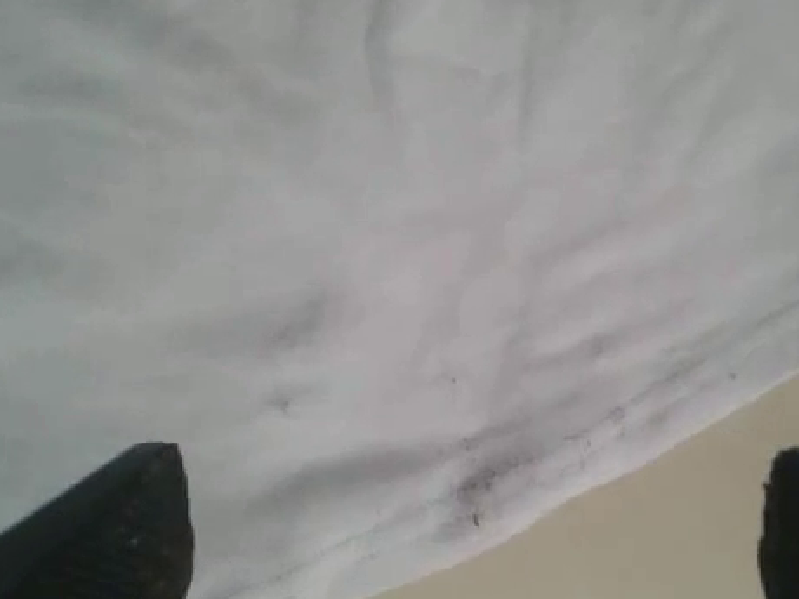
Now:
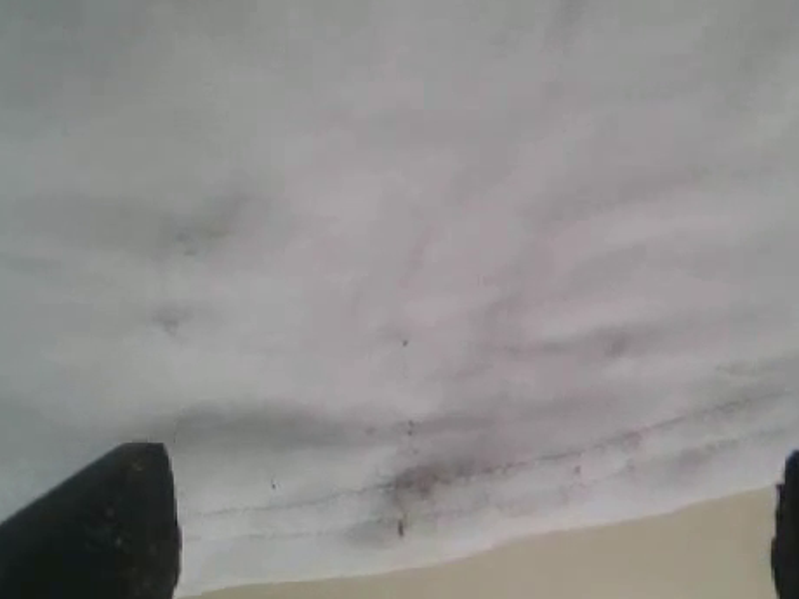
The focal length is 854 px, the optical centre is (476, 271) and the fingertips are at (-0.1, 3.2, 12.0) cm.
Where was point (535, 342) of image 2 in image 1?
[543, 359]
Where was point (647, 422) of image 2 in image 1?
[626, 398]
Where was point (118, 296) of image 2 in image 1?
[241, 391]
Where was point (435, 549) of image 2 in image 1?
[501, 529]
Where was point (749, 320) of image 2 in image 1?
[676, 311]
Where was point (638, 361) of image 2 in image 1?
[612, 356]
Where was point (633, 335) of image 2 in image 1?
[606, 339]
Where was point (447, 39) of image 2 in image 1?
[450, 156]
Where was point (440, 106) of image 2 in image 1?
[451, 204]
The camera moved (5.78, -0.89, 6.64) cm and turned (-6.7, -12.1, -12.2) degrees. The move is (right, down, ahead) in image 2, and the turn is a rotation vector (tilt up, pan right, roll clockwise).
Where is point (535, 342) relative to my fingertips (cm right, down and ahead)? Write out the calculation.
Match in image 1: (543, 359)
Lens distortion: small
Without the rotation = (543, 359) rotated by (6.7, 12.1, 12.2) degrees = (718, 293)
Shift in x = 718 - 535 = 183 px
Pixels from centre = 718 - 476 = 242 px
Depth = (focal length × move right - pixels from centre × move ahead) / shift = (854 × 5.78 - 242 × 6.64) / 183 = (4936.12 - 1606.88) / 183 = 3329.24 / 183 = 18.2 cm
Right of the camera = (x - centre x) × depth / focal length = (535 - 476) × 18.2 / 854 = 1.3 cm
Down from the camera = (y - centre y) × depth / focal length = (342 - 271) × 18.2 / 854 = 1.5 cm
Offset = (right, down, depth) - fingertips = (1.3, 1.5, 18.2) - (-0.1, 3.2, 12.0) = (1.4, -1.7, 6.2) cm
Would closing now pinch that exact spot? no
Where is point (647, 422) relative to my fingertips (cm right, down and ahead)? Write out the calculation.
Match in image 1: (626, 398)
Lens distortion: small
Without the rotation = (626, 398) rotated by (6.7, 12.1, 12.2) degrees = (796, 352)
Shift in x = 796 - 647 = 149 px
Pixels from centre = 796 - 476 = 320 px
Depth = (focal length × move right - pixels from centre × move ahead) / shift = (854 × 5.78 - 320 × 6.64) / 149 = (4936.12 - 2124.8) / 149 = 2811.32 / 149 = 18.9 cm
Right of the camera = (x - centre x) × depth / focal length = (647 - 476) × 18.9 / 854 = 3.8 cm
Down from the camera = (y - centre y) × depth / focal length = (422 - 271) × 18.9 / 854 = 3.3 cm
Offset = (right, down, depth) - fingertips = (3.8, 3.3, 18.9) - (-0.1, 3.2, 12.0) = (3.9, 0.1, 6.9) cm
Would closing now pinch that exact spot? no
